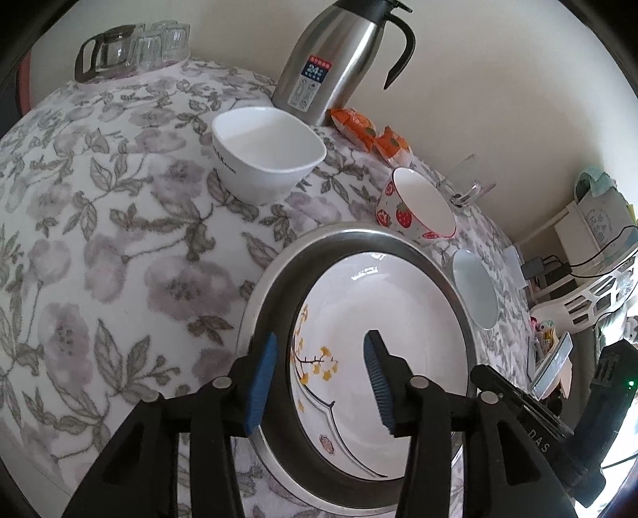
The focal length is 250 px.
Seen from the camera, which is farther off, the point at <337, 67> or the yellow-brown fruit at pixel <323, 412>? not in frame
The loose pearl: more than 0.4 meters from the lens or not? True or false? loose pearl not found
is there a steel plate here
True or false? true
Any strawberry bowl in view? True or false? true
